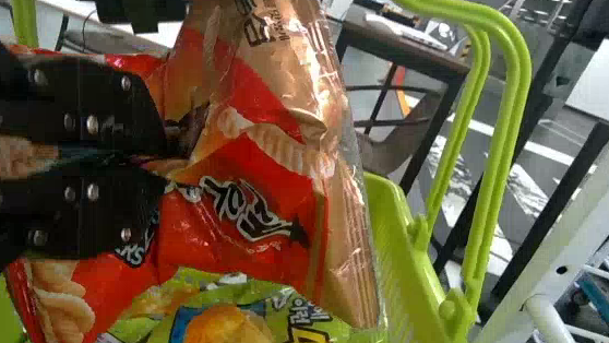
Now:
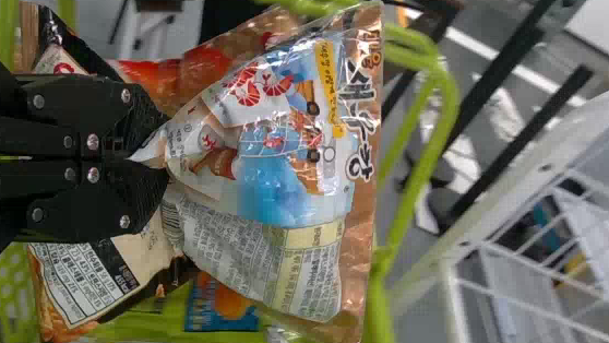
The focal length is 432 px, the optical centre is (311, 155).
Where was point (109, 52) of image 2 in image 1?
hidden
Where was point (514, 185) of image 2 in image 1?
out of view
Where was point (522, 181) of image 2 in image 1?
out of view
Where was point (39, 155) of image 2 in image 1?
on the gripper
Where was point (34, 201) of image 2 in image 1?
on the gripper
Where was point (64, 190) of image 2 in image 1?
on the gripper
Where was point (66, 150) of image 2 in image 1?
on the gripper
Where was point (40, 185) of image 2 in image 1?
on the gripper
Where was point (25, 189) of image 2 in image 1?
on the gripper
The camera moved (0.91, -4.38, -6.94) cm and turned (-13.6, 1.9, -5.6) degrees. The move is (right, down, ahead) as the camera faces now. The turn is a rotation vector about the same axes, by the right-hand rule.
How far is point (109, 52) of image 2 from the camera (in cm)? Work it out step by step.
Match in image 1: hidden, so can't triangulate
Estimated depth ≈ 171.3 cm
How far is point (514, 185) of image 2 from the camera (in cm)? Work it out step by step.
Match in image 1: out of view, so can't triangulate
Estimated depth ≈ 25.9 cm
